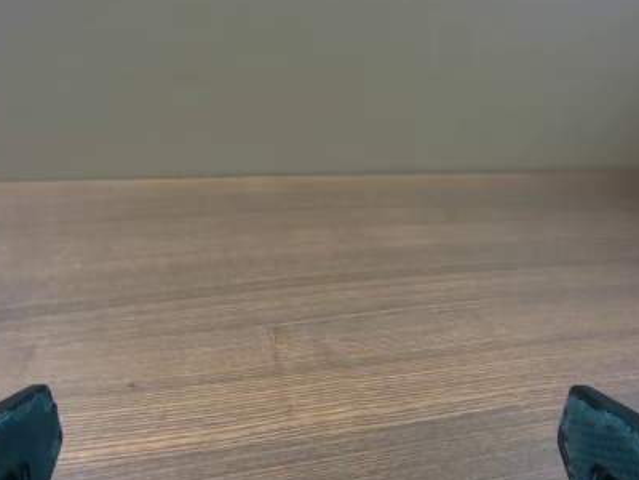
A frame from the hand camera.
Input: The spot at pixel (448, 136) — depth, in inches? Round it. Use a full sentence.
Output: Seen from the camera, the spot at pixel (448, 136) lies at a depth of 26 inches.
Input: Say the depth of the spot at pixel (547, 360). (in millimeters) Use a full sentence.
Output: The distance from the camera to the spot at pixel (547, 360) is 385 millimeters.
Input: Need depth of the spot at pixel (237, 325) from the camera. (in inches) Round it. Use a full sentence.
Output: From the lens, the spot at pixel (237, 325) is about 15 inches away.
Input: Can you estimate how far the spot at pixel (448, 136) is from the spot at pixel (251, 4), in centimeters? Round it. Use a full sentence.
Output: The 3D distance between the spot at pixel (251, 4) and the spot at pixel (448, 136) comes to 29 centimeters.
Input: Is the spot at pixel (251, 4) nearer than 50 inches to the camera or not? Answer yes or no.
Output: Yes
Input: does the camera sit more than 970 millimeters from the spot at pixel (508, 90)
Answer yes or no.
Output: No
